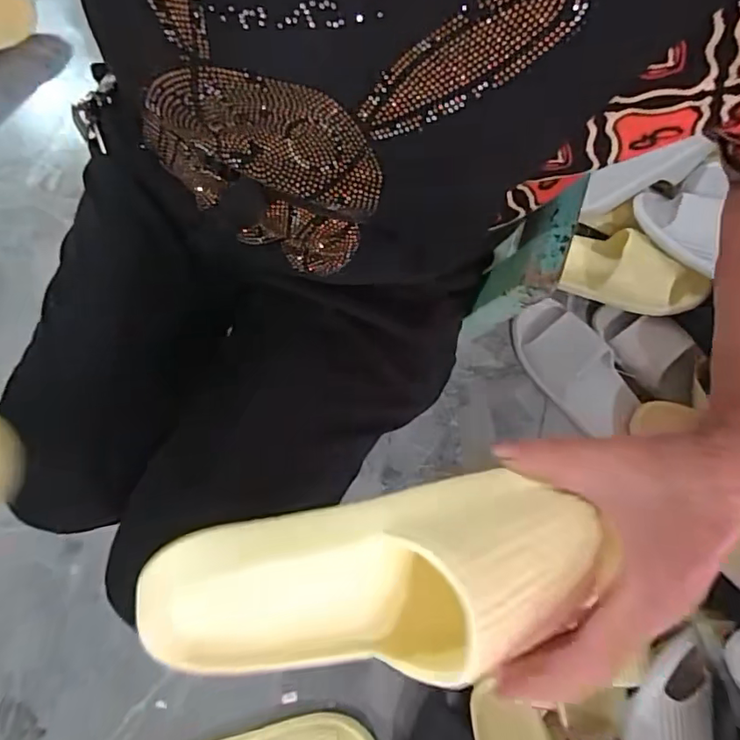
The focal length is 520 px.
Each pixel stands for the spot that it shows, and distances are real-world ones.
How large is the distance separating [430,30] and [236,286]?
261 mm

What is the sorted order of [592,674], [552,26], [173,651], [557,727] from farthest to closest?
[557,727] > [173,651] > [592,674] > [552,26]

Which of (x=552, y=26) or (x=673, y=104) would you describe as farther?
(x=673, y=104)

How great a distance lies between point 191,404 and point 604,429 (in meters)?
0.613

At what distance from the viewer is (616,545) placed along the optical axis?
23.0 cm

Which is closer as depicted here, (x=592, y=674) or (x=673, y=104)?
(x=673, y=104)

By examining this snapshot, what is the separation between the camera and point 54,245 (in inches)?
35.45

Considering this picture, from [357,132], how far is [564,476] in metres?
0.192

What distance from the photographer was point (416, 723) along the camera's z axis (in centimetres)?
75.9

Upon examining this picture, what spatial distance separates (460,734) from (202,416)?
0.586 meters

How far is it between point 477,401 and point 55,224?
79.0 centimetres

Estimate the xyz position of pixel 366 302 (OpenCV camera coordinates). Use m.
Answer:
(-0.002, -0.053, 0.391)

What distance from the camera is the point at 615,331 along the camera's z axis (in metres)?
0.800

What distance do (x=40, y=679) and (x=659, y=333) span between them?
3.345ft

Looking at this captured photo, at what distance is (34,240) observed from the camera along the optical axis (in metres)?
0.890

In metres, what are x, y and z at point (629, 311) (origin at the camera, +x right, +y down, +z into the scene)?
(0.397, -0.093, 0.795)

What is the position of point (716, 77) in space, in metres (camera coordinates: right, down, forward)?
(0.135, -0.114, 0.193)

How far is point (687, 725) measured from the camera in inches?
23.62

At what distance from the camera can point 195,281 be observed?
0.413m

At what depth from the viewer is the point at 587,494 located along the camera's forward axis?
24.1 centimetres

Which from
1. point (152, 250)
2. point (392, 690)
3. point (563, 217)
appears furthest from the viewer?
point (392, 690)

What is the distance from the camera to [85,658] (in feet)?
2.534
